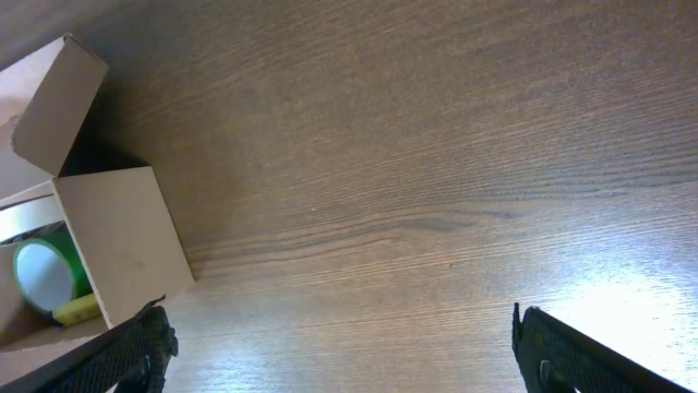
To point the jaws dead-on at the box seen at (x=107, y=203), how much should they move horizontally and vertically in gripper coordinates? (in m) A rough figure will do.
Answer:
0.21 m to the left, 0.06 m down
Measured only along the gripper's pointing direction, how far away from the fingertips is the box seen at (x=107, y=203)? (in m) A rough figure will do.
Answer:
0.21 m
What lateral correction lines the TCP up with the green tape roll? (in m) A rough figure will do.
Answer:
0.31 m to the left
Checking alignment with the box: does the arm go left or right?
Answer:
Left
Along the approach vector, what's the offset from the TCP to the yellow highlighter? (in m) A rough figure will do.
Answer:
0.20 m
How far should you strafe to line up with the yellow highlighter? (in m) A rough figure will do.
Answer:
0.27 m to the left
